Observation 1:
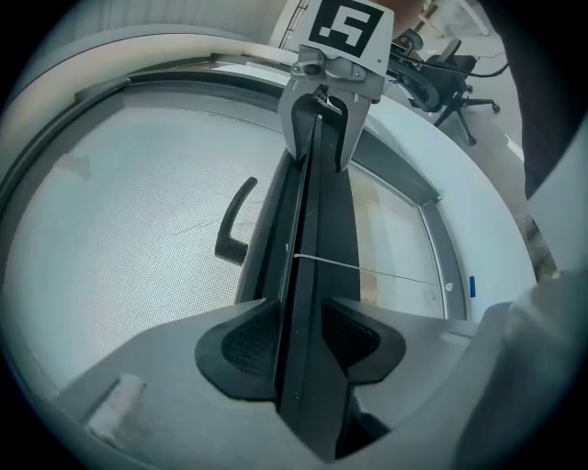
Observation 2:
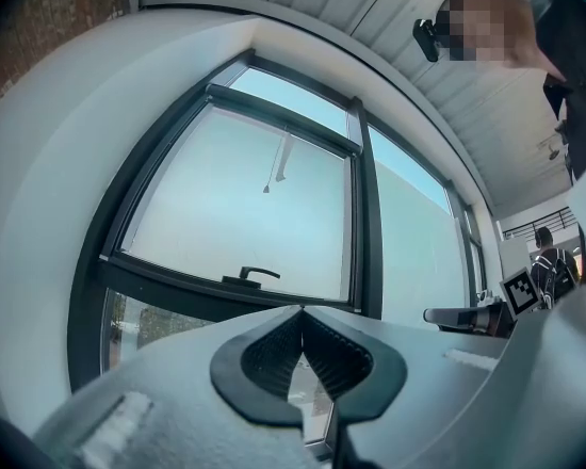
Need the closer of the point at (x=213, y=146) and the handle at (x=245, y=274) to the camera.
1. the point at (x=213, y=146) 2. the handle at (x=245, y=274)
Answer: 2
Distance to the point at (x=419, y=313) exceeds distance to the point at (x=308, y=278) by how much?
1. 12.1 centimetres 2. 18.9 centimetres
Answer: 2
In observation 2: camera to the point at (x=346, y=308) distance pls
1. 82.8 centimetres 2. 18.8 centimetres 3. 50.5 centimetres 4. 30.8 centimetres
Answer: 3
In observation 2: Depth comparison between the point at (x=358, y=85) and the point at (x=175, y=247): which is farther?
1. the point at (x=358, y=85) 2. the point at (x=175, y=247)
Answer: 1
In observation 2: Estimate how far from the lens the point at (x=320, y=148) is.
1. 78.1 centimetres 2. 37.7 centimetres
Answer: 1
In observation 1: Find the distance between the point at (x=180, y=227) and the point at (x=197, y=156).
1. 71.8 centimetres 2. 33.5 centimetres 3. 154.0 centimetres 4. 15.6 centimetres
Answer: 4
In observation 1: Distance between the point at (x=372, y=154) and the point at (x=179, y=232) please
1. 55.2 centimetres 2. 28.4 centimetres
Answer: 1
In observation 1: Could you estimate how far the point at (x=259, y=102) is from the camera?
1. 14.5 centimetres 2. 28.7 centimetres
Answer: 2
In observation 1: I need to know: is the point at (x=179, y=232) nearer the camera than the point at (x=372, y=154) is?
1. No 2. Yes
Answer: 2
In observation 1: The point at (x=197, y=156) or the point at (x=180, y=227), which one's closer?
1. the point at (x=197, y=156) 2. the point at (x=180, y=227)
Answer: 2
